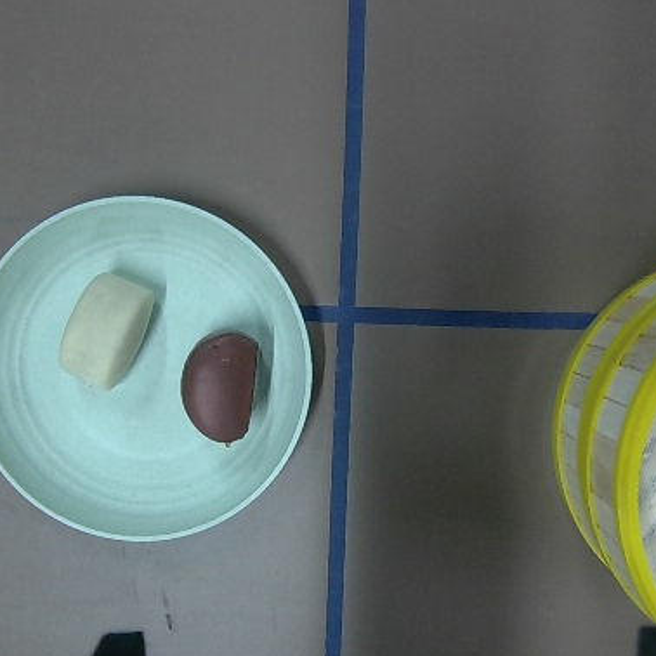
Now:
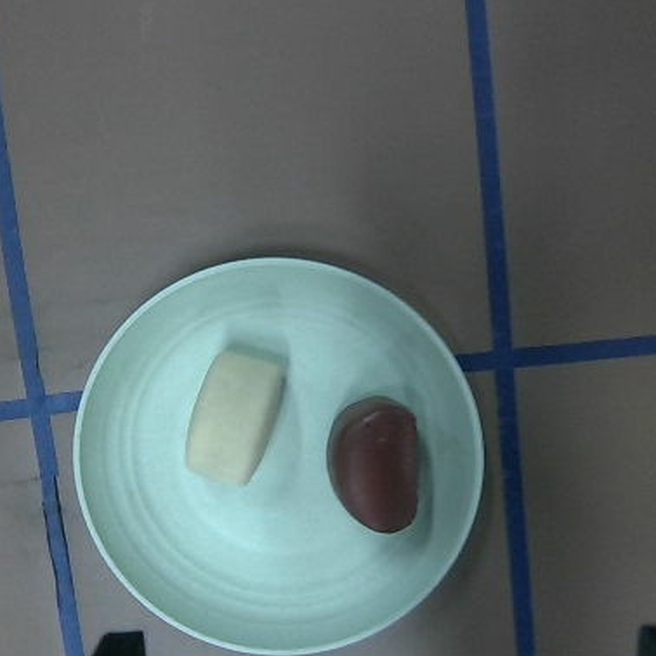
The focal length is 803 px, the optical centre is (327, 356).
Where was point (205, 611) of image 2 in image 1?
[63, 496]
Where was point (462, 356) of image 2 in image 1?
[311, 307]
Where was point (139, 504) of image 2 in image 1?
[20, 397]
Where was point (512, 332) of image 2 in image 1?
[356, 292]
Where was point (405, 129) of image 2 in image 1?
[285, 110]
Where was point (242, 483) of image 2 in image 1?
[105, 386]
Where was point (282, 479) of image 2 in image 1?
[145, 392]
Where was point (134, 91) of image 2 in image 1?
[64, 47]
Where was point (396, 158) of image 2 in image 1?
[275, 133]
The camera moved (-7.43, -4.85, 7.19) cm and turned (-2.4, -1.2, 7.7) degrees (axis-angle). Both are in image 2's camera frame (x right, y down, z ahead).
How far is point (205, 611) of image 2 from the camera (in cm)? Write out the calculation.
In image 1: (63, 496)
Lens distortion: small
With the camera's turn undone = (63, 496) rotated by (2.4, 1.2, -7.7) degrees = (102, 493)
Disparity in y = 493 - 611 = -118 px
Pixels from centre = 493 - 356 = 137 px
Depth = (focal length * move down - pixels from centre * move ahead) / disparity = (803 * (-4.85) - 137 * 7.19) / (-118) = (-3894.55 - 985.03) / (-118) = -4879.58 / (-118) = 41.4 cm
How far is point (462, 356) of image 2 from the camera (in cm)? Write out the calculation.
In image 1: (311, 307)
Lens distortion: small
With the camera's turn undone = (311, 307) rotated by (2.4, 1.2, -7.7) degrees = (319, 275)
Disparity in x = 319 - 462 = -143 px
Pixels from centre = 319 - 327 = -8 px
Depth = (focal length * move right - pixels from centre * move ahead) / disparity = (803 * (-7.43) - (-8) * 7.19) / (-143) = (-5966.29 - (-57.52)) / (-143) = -5908.77 / (-143) = 41.3 cm
